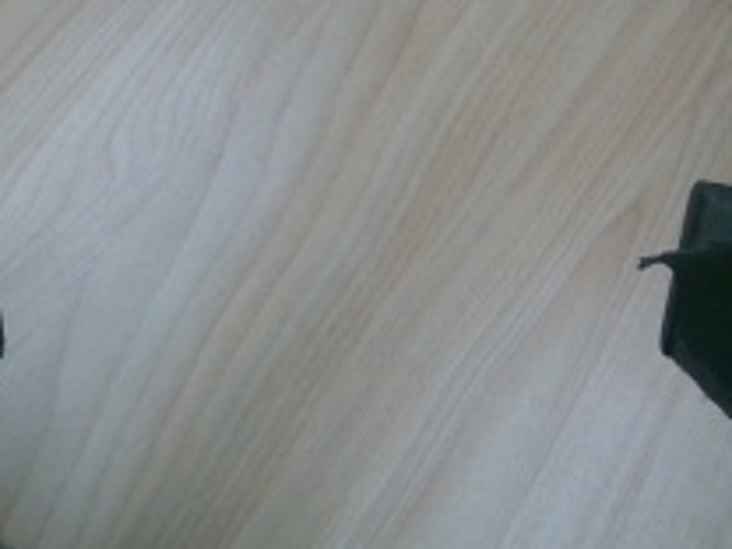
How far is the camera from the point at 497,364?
24.8 centimetres

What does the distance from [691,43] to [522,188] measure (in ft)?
0.33

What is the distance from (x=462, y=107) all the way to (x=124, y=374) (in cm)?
15.2

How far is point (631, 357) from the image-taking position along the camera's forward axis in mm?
255

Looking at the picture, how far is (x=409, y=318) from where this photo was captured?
0.25 m

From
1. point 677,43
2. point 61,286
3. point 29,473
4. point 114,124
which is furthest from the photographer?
point 677,43

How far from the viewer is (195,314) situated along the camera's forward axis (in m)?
0.24

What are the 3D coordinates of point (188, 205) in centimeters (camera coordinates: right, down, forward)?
(-6.0, -2.3, 25.2)

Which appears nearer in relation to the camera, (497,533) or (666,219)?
(497,533)

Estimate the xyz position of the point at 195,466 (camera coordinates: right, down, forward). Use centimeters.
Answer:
(-5.0, 5.6, 22.2)

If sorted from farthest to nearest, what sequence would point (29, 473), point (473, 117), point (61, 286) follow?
point (473, 117), point (61, 286), point (29, 473)

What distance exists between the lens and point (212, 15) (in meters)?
0.28

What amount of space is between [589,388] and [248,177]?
0.425 feet

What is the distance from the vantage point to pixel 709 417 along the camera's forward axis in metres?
0.25

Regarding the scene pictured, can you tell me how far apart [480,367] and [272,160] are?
9.8 cm

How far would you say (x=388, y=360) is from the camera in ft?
0.80

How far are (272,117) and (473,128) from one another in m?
0.07

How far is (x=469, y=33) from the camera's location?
0.30 metres

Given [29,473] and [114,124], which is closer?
[29,473]

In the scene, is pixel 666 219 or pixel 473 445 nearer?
pixel 473 445

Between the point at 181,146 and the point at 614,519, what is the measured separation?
7.09 inches

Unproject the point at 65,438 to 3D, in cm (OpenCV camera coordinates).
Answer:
(-8.8, 4.8, 21.8)

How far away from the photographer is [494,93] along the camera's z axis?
11.30 inches
